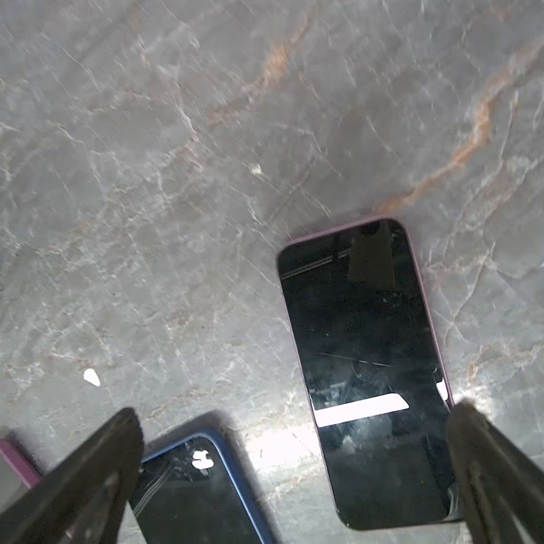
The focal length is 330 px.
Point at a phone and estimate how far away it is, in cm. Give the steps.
Location: (351, 285)
Opposite edges: (308, 395), (442, 362)
Apparent size = √((442 − 308)² + (395 − 362)²) = 138 px
Actual size ≈ 7.0 cm
Distance from the camera = focal length × actual size ÷ apparent size = 330 × 7.0 ÷ 138 = 16.7 cm
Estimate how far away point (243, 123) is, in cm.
19.3
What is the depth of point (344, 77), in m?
0.181
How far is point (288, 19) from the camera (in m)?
0.188
